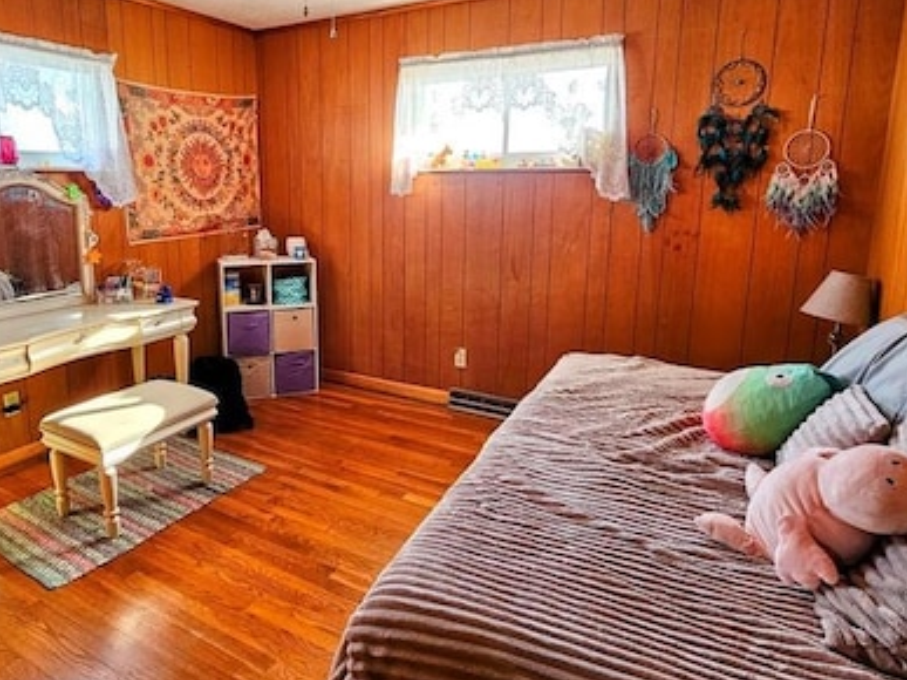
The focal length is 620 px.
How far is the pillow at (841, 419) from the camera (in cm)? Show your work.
Edges: (777, 451), (892, 427)
True span ≈ 30.6 cm
Span in pixels = √((892 - 777)² + (451 - 427)²) = 117 px
Depth = focal length · true span / span in pixels = 620 · 30.6 / 117 = 162.2 cm
